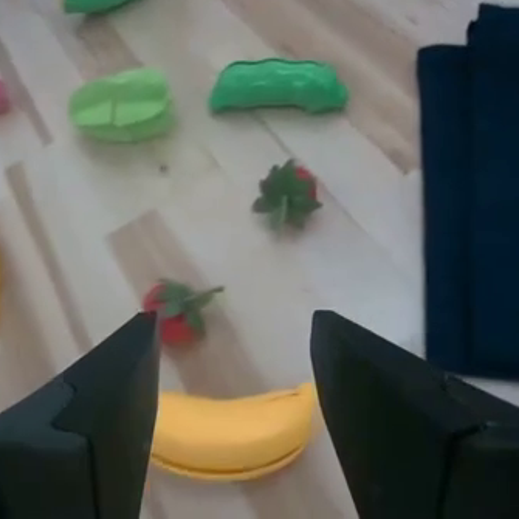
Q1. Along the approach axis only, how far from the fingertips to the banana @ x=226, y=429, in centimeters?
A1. 9 cm ahead.

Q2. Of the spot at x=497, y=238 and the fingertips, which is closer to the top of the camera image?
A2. The spot at x=497, y=238 is nearer the top of the camera image than the fingertips.

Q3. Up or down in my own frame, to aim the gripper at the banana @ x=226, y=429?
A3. Move the gripper down.

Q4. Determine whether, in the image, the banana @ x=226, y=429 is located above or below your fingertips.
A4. The banana @ x=226, y=429 appears below the fingertips in the image.

